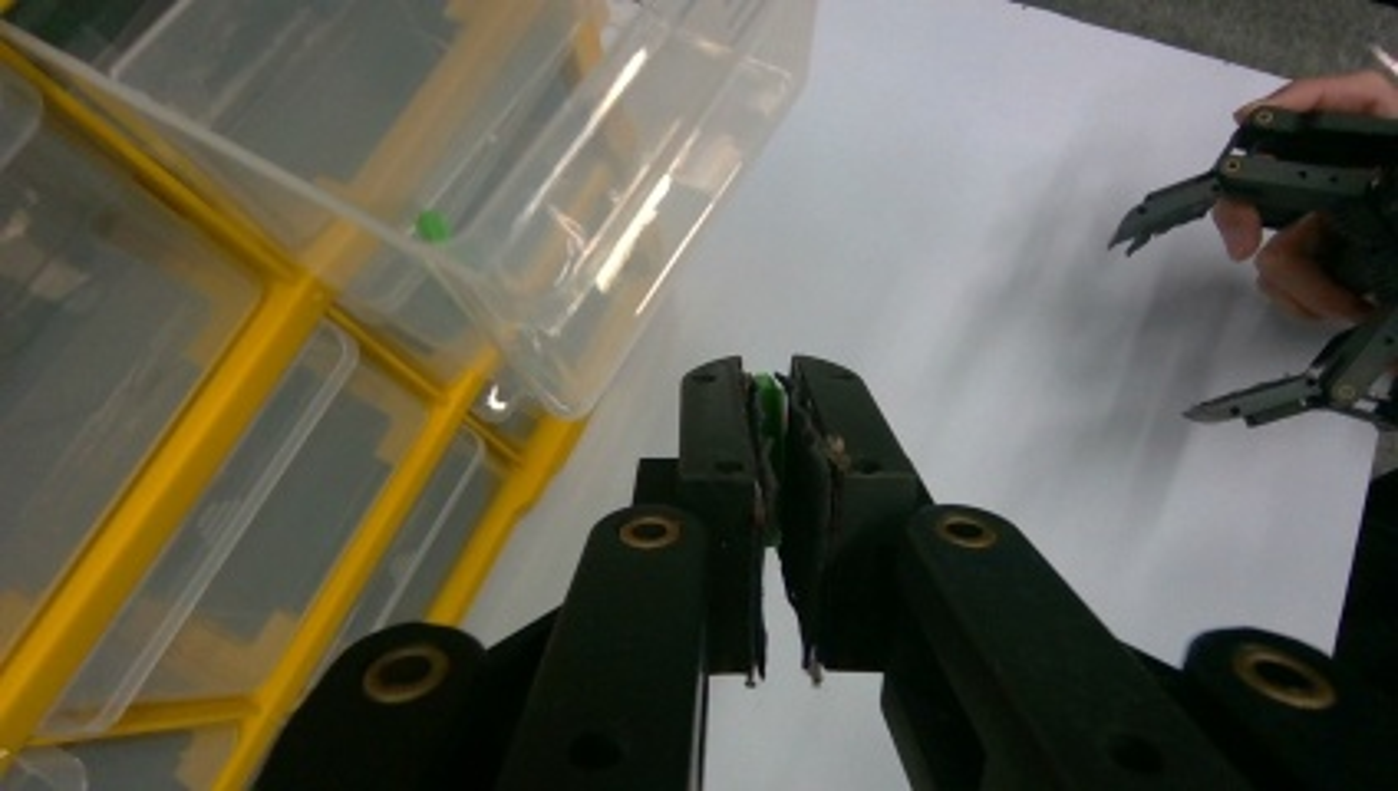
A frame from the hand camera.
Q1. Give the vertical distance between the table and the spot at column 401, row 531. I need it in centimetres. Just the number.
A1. 10.6

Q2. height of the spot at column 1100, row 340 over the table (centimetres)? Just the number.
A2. 0.0

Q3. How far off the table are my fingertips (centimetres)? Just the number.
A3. 26.0

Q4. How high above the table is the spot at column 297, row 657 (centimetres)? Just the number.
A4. 11.8

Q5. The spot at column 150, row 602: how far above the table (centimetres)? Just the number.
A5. 19.6

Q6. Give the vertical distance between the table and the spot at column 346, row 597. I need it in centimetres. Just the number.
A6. 11.5

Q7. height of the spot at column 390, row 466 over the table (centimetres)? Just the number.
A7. 12.5

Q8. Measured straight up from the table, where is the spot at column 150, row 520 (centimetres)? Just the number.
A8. 21.0

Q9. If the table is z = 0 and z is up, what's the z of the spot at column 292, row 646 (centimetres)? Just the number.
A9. 11.9

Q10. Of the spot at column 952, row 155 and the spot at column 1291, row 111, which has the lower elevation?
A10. spot at column 952, row 155

